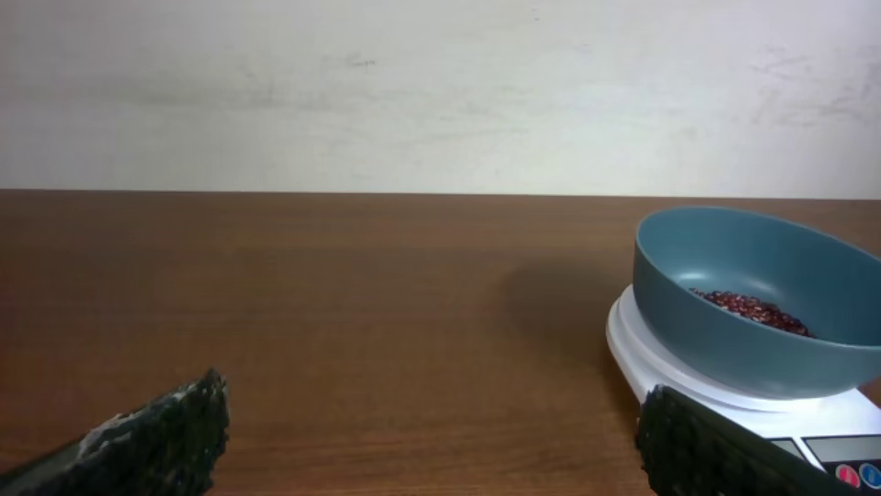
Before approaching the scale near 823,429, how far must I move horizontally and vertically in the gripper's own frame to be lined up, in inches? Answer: The alignment correction needed for the scale near 823,429 in the gripper frame is 9.5 in to the right and 6.0 in down.
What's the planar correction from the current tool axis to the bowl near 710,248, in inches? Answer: The sideways and vertical offset from the gripper's axis to the bowl near 710,248 is 8.9 in to the right and 3.6 in down.
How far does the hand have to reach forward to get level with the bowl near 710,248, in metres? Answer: In the gripper's forward direction, the gap from the tips to the bowl near 710,248 measures 0.265 m.
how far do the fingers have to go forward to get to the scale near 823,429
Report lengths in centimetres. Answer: Projected onto the approach axis, the distance from the fingertips to the scale near 823,429 comes to 13.0 cm.
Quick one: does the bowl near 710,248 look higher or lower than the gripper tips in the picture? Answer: The bowl near 710,248 is higher in the picture.
